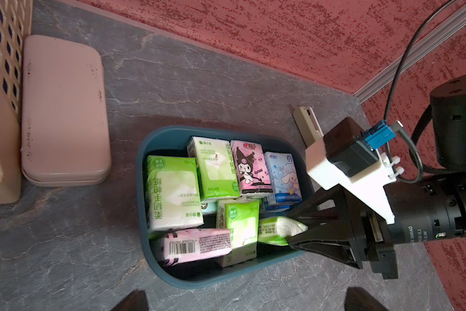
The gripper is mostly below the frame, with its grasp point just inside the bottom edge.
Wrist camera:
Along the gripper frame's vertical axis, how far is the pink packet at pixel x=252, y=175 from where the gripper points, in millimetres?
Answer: 32 mm down
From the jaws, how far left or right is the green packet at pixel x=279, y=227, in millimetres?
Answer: 39 mm to the right
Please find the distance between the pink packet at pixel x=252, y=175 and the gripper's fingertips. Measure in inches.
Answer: roughly 7.7 in
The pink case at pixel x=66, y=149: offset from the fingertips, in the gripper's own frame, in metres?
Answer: 0.179 m to the left, 0.021 m up and 0.136 m forward
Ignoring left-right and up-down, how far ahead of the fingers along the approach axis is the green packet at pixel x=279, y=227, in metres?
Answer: roughly 0.140 m
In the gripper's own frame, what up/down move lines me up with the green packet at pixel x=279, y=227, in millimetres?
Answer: 74 mm down
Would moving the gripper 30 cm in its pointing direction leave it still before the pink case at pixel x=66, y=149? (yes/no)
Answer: no
